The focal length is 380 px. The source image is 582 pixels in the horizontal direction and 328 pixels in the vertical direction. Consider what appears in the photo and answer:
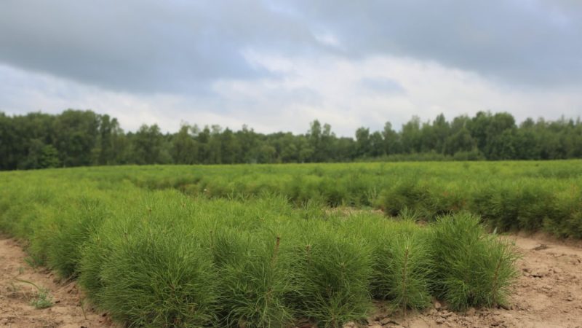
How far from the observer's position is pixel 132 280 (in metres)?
2.62

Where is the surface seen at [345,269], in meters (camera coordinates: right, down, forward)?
(0.42, 0.80, 2.86)

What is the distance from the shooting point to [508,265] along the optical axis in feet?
10.6

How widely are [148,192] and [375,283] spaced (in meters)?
5.60

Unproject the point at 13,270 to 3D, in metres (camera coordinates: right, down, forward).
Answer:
(-3.64, 1.40, 4.93)

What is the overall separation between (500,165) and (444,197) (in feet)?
37.2

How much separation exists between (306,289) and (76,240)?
9.29ft

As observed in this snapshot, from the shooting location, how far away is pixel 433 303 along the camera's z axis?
10.6ft

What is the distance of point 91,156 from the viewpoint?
7775 centimetres

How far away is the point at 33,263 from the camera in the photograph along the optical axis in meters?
5.07

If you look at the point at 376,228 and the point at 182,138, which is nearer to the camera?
the point at 376,228

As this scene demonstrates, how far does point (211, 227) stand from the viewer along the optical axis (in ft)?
11.1

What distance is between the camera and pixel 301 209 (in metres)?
4.98

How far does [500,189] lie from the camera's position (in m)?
6.52

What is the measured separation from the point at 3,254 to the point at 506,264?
6964 millimetres

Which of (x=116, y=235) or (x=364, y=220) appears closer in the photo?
(x=116, y=235)

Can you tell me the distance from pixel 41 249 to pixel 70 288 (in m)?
1.36

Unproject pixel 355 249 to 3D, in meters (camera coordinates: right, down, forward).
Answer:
(0.50, 0.67, 2.95)

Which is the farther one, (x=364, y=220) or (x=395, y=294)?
(x=364, y=220)

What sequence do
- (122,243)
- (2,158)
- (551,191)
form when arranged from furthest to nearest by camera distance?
(2,158), (551,191), (122,243)

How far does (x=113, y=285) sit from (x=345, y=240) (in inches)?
71.4

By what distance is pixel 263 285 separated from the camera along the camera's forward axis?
2.66m

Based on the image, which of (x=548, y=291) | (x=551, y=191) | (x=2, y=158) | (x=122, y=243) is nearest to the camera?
(x=122, y=243)
